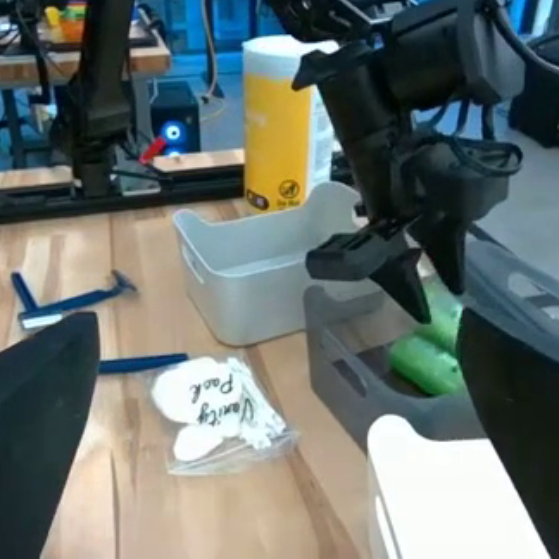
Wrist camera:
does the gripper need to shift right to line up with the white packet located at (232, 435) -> No
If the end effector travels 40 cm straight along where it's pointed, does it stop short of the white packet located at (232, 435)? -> No
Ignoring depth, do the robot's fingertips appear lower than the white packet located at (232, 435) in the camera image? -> No
